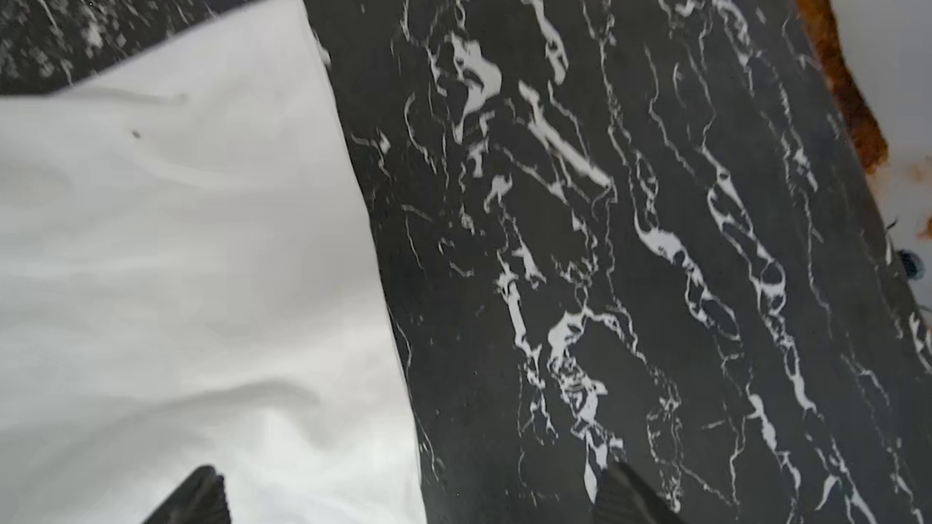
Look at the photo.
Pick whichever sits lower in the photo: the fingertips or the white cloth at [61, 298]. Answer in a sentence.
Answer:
In the photo, the fingertips appear lower than the white cloth at [61, 298].
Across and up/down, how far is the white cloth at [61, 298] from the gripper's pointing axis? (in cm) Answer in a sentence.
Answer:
The in-plane displacement from the gripper axis to the white cloth at [61, 298] amounts to 14.6 centimeters to the left and 3.1 centimeters down.
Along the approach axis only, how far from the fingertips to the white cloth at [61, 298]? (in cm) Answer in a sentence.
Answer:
The white cloth at [61, 298] lies ahead of the gripper tips, along the gripper axis, by 9.9 centimeters.
